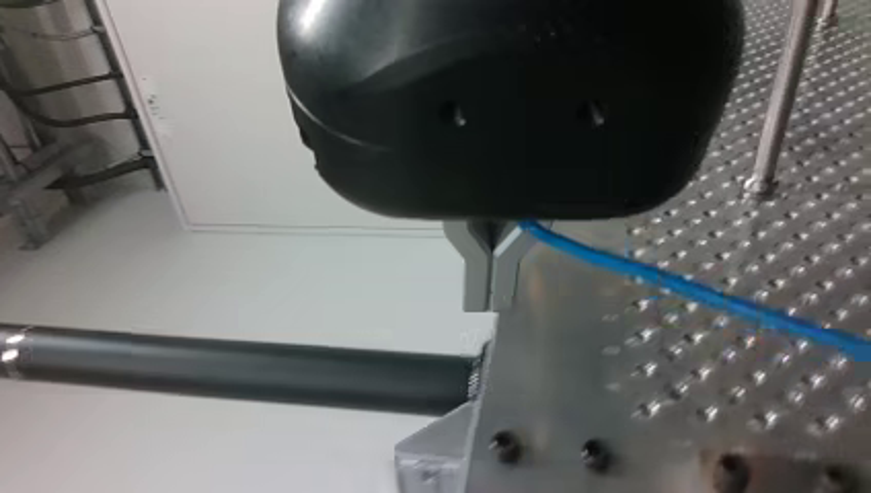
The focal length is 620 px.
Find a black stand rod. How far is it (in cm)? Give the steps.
Position in the image: (395, 383)
Edges: (232, 396), (236, 341)
Span in the image = sqrt((236 - 232)^2 + (396 - 341)^2) = 55 px
Real span ≈ 2.8 cm
Distance from the camera = focal length * real span / span in the image = 620 * 2.8 / 55 = 31.6 cm
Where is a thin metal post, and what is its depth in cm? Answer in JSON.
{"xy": [761, 183], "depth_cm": 34.5}
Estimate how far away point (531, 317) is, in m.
0.28
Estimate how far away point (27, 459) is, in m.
1.09
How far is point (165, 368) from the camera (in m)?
0.32
